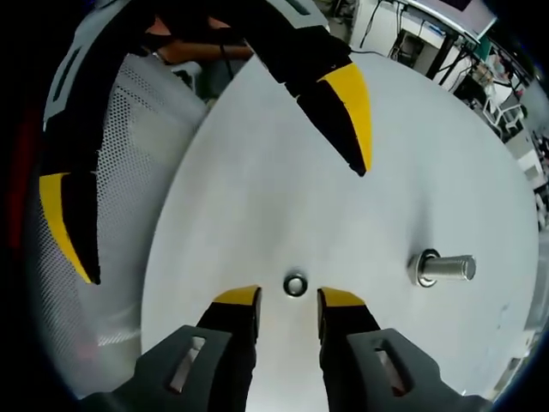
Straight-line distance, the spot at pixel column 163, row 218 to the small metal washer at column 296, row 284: 141 millimetres.
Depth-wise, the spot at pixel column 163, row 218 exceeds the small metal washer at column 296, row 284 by 21 millimetres.
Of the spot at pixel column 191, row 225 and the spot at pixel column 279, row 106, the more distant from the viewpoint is the spot at pixel column 279, row 106.
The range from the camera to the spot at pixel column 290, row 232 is 146 millimetres.
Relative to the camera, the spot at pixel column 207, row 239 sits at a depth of 148 millimetres.
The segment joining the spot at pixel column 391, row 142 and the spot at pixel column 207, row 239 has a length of 213 millimetres.
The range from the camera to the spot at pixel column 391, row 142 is 166 millimetres.
